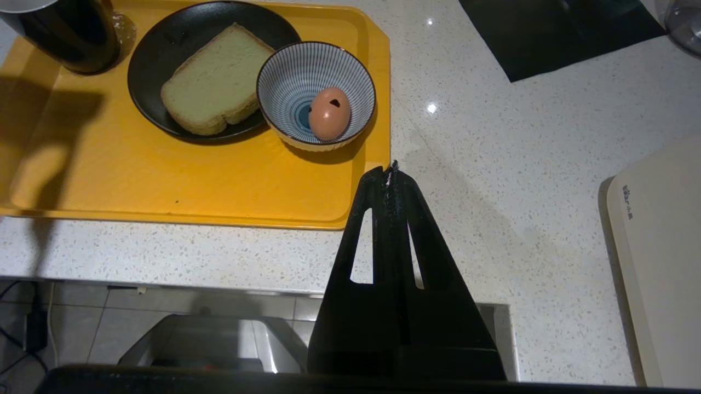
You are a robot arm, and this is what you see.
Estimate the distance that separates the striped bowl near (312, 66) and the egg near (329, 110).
61 mm
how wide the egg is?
40 mm
